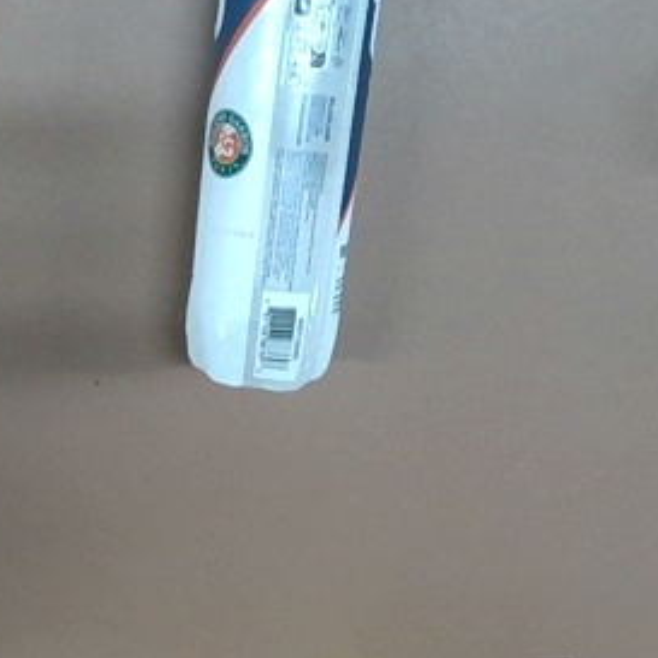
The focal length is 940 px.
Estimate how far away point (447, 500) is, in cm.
55.8
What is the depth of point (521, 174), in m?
0.502
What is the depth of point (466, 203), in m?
0.503
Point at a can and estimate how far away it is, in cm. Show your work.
Location: (283, 155)
Opposite edges: (203, 148), (357, 163)
Span in pixels = √((357 - 203)² + (163 - 148)²) = 155 px
Physical span ≈ 7.1 cm
Distance from the camera = focal length × physical span / span in pixels = 940 × 7.1 / 155 = 43.1 cm
